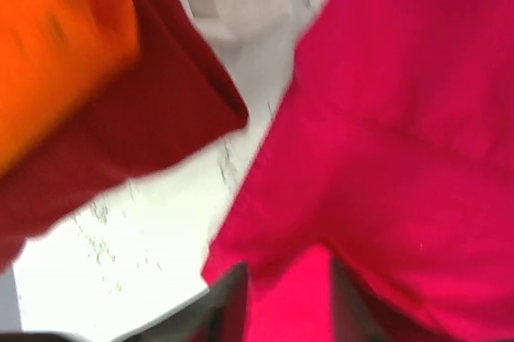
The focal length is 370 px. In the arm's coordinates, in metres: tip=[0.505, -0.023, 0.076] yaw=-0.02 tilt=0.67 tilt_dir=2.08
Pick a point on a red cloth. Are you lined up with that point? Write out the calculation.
Red cloth: pixel (176, 103)
Where the gripper would land, going straight down: (328, 228)
Offset right in the picture ≈ -0.037 m
Offset up in the picture ≈ 0.065 m
Picture right, in the arm's axes = (cos(yaw), sin(yaw)) = (cos(-0.02), sin(-0.02)) = (1.000, -0.020)
Picture up, in the arm's axes = (-sin(yaw), cos(yaw)) = (0.020, 1.000)
Move = offset right × picture right + offset up × picture up = -0.037 × (1.000, -0.020) + 0.065 × (0.020, 1.000) = (-0.036, 0.066) m
New position = tip + move = (0.505, -0.023) + (-0.036, 0.066) = (0.469, 0.043) m
Distance to move = √((-0.036)² + 0.066²) = 0.075 m
Lined up (within 0.02 m)? 0.075 ≥ 0.02, so no
